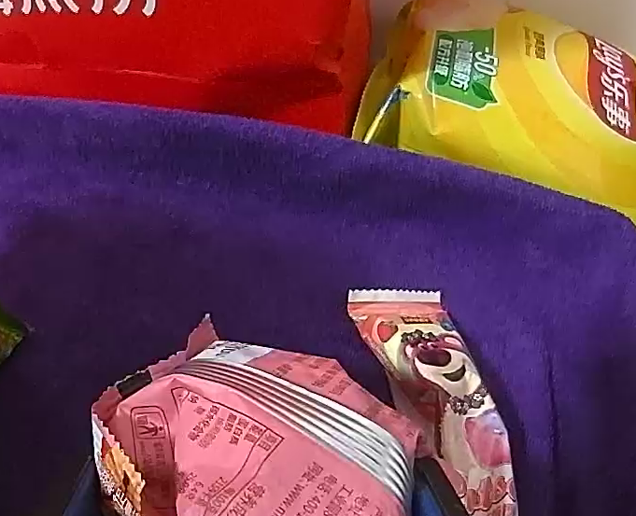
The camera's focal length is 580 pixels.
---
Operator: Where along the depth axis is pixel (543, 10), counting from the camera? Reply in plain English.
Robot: It's roughly 26.6 centimeters from the lens.
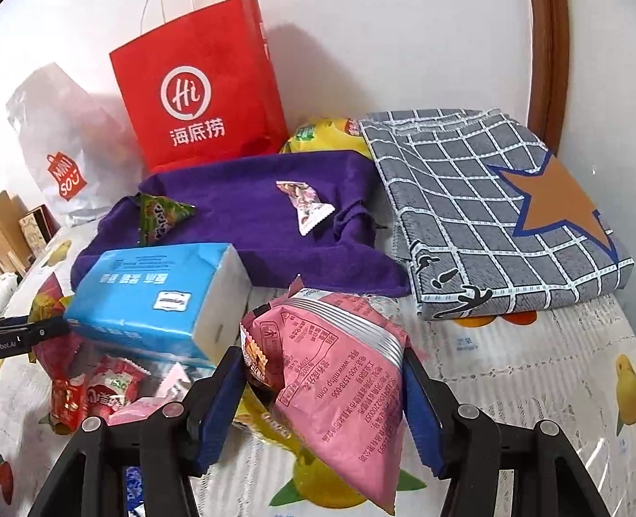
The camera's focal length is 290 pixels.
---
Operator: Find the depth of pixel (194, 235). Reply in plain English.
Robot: It's 32.4 centimeters away.
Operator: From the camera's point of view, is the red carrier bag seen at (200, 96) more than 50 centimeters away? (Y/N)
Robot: N.
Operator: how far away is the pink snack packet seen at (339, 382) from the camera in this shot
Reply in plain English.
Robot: Estimated at 8.6 centimeters.
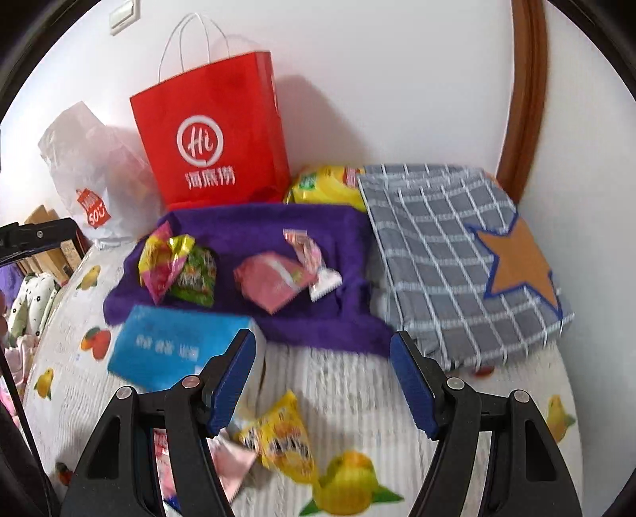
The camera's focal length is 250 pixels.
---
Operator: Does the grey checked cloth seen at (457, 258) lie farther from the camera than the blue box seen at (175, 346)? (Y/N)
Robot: Y.
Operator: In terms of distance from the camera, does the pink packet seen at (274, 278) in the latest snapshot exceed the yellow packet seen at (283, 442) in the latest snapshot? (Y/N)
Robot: Y.
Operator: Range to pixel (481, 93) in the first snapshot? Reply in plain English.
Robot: 21.1 centimeters.
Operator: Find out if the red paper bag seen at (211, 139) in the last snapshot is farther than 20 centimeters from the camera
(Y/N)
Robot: Y.
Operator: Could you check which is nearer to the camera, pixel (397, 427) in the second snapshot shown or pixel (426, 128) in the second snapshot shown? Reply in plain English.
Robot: Pixel (397, 427) in the second snapshot shown is in front.
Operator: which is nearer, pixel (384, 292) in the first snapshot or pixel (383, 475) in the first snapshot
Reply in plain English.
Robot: Pixel (383, 475) in the first snapshot is the nearer one.
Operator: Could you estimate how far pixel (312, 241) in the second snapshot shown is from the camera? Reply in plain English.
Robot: About 27.9 centimeters.
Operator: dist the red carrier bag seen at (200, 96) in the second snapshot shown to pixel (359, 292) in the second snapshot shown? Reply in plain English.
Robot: 33.6 centimeters or so.
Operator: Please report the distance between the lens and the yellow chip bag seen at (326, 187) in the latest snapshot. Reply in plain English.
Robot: 37.8 centimeters.
